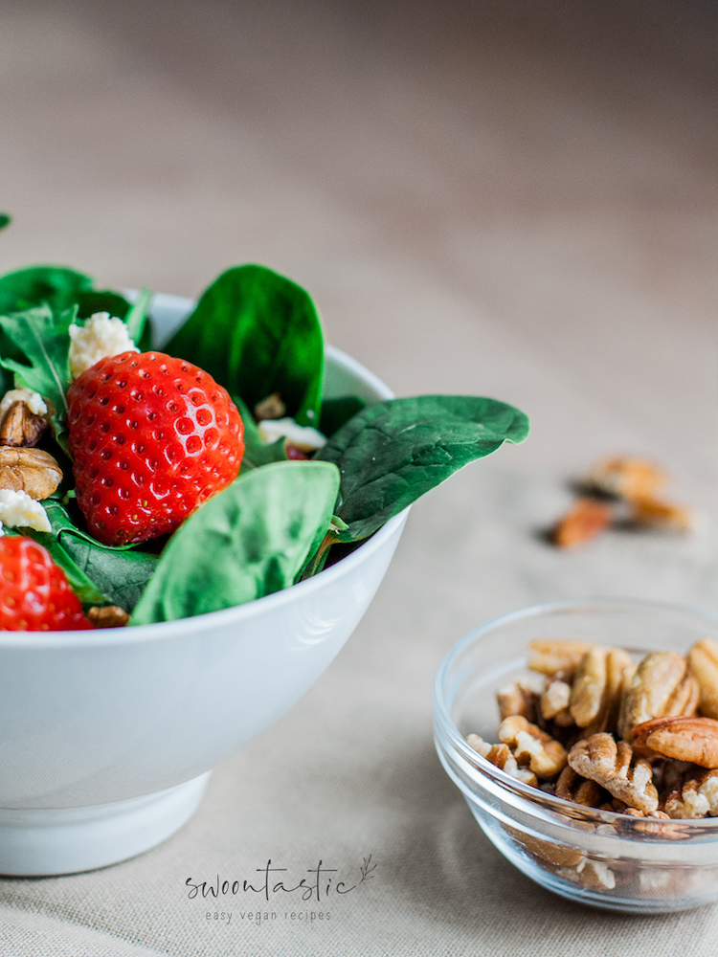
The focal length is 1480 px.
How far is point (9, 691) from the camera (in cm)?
26.9
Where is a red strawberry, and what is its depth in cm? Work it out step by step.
Position in the image: (149, 444)
Endpoints: (117, 544), (176, 360)
Size in pixels = √((176 − 117)² + (544 − 360)²) = 193 px
Real size ≈ 4.1 cm
Depth = focal length × real size / size in pixels = 1480 × 4.1 / 193 = 31.4 cm
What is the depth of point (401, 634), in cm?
40.8
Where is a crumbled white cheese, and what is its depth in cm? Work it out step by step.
Position in the image: (98, 342)
Endpoints: (70, 358), (125, 325)
Size in pixels = √((125 − 70)² + (358 − 325)²) = 64 px
Real size ≈ 1.5 cm
Depth = focal length × real size / size in pixels = 1480 × 1.5 / 64 = 34.7 cm
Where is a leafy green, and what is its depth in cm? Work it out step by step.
Position in the image: (412, 453)
Endpoints: (339, 493), (507, 405)
Size in pixels = √((507 − 339)² + (493 − 405)²) = 190 px
Real size ≈ 4.2 cm
Depth = focal length × real size / size in pixels = 1480 × 4.2 / 190 = 32.7 cm
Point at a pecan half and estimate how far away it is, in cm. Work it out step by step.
Position in the image: (616, 770)
Endpoints: (577, 742), (657, 801)
Size in pixels = √((657 − 577)² + (801 − 742)²) = 99 px
Real size ≈ 2.1 cm
Depth = focal length × real size / size in pixels = 1480 × 2.1 / 99 = 31.4 cm
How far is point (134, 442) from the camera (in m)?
0.315
